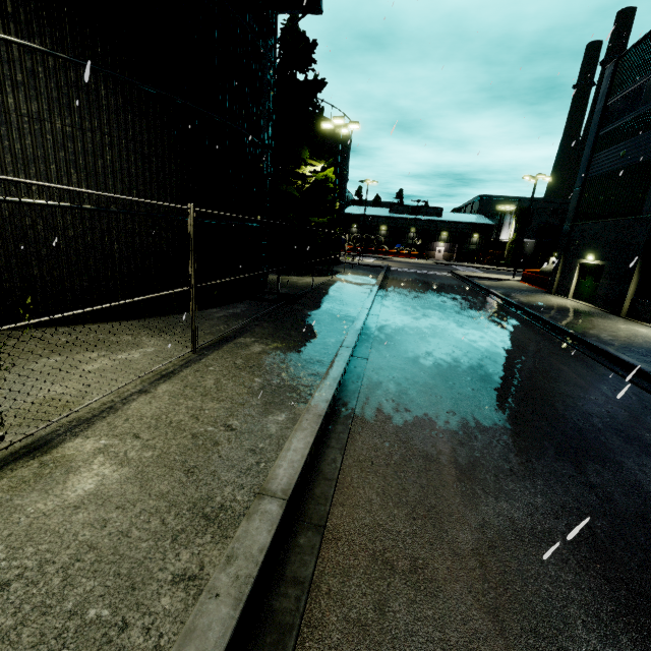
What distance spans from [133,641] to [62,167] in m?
9.16

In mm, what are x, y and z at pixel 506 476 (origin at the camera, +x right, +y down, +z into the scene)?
(2427, 2030, 4375)

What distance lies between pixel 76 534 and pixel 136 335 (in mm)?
5790

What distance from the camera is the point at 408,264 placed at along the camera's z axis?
45281mm

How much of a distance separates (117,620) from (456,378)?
6.85m

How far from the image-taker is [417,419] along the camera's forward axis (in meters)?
5.60

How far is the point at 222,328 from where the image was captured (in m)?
9.30

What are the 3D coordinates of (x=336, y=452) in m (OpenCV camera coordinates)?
(0.15, 1.73, 4.45)

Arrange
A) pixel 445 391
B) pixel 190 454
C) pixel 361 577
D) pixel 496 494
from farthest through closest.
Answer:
pixel 445 391
pixel 190 454
pixel 496 494
pixel 361 577

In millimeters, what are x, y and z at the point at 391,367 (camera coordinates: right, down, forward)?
(1572, 1012, 7801)

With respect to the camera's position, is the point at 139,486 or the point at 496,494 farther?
the point at 496,494

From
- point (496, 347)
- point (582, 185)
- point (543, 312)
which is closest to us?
point (496, 347)

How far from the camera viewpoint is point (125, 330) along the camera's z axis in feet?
27.6

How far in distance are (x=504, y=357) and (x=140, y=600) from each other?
9.44 metres

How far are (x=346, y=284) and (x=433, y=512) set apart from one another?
17991 mm

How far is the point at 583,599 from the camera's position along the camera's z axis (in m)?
2.88

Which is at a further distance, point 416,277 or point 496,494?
point 416,277

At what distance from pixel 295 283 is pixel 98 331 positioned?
11667mm

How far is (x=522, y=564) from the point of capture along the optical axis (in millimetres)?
3164

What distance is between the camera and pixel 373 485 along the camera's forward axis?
400 centimetres

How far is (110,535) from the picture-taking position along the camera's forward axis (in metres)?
3.18

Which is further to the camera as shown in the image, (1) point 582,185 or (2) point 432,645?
(1) point 582,185

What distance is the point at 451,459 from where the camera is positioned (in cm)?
463
